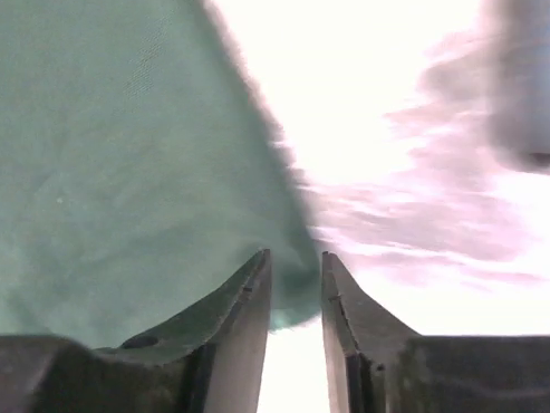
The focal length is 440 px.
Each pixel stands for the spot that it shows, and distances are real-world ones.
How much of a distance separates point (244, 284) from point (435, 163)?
100mm

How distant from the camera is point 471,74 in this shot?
15.2cm

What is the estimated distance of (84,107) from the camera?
0.17 metres

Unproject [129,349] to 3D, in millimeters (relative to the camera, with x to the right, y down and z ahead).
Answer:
(-23, 23, 72)

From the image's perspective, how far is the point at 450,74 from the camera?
15.3 cm

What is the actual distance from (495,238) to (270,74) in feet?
0.39

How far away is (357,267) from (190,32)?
0.390ft

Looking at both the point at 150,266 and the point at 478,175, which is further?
the point at 150,266

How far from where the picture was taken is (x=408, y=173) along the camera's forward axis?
6.82 inches

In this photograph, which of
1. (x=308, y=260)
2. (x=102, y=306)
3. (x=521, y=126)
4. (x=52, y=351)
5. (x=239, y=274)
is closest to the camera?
(x=52, y=351)

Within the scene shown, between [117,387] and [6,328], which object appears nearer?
[117,387]

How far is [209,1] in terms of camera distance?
14.9 centimetres

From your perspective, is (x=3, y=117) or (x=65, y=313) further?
(x=65, y=313)

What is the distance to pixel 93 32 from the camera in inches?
6.22

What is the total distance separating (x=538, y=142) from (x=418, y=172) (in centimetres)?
4.7

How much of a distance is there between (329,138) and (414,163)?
0.116 ft

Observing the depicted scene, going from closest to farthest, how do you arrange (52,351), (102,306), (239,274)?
1. (52,351)
2. (239,274)
3. (102,306)

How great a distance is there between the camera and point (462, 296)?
201mm

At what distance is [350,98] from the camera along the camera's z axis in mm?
161

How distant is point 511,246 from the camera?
0.19m

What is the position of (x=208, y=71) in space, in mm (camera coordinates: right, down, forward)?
(-24, -49, 161)

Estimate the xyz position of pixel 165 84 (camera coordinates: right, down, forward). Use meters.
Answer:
(-0.040, -0.045, 0.165)

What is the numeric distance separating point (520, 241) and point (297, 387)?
0.459ft
